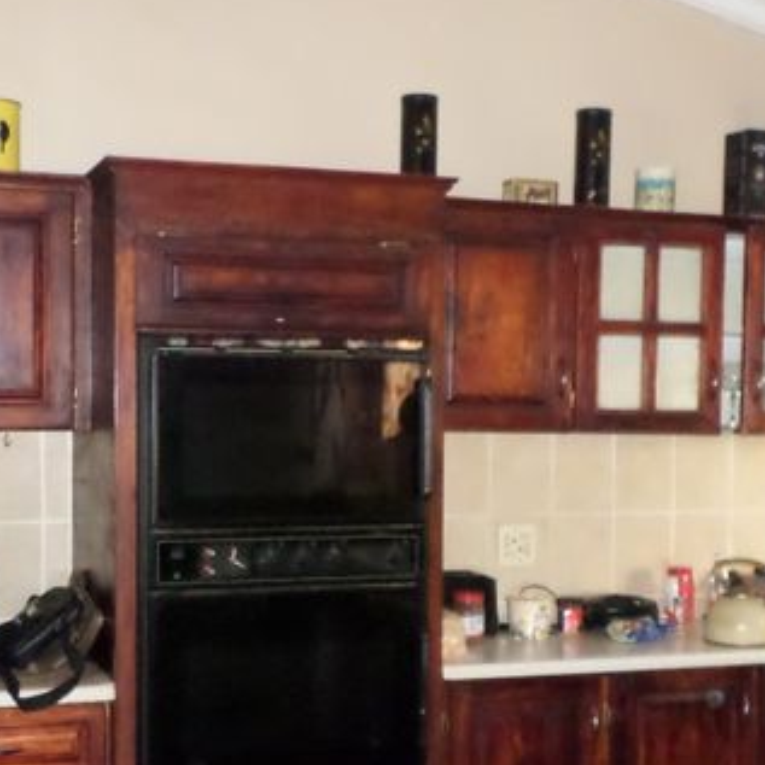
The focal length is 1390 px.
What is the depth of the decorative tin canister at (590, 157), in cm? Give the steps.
Edge pixels: (594, 106), (591, 206)
Actual size ≈ 28.2 cm
Size in pixels = sqrt((594 - 591)^2 + (206 - 106)^2) = 100 px
Depth = focal length * actual size / size in pixels = 1390 * 28.2 / 100 = 392.0 cm
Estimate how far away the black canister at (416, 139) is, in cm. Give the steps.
Edge pixels: (419, 92), (419, 176)
Actual size ≈ 22.3 cm
Size in pixels = 176 - 92 = 84 px
Depth = focal length * actual size / size in pixels = 1390 * 22.3 / 84 = 369.0 cm
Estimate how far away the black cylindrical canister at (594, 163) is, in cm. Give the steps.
Edge pixels: (594, 106), (591, 206)
Actual size ≈ 27.9 cm
Size in pixels = sqrt((594 - 591)^2 + (206 - 106)^2) = 100 px
Depth = focal length * actual size / size in pixels = 1390 * 27.9 / 100 = 387.8 cm
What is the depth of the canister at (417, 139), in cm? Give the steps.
Edge pixels: (419, 92), (419, 175)
Actual size ≈ 22.3 cm
Size in pixels = 175 - 92 = 83 px
Depth = focal length * actual size / size in pixels = 1390 * 22.3 / 83 = 373.5 cm
